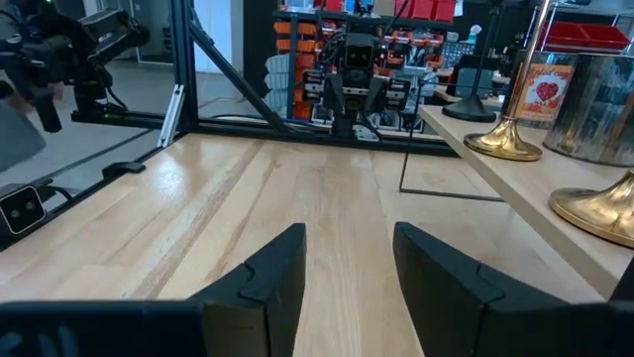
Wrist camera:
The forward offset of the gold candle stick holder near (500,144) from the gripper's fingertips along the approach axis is 18.2 centimetres.
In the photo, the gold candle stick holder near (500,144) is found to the right of the gripper.
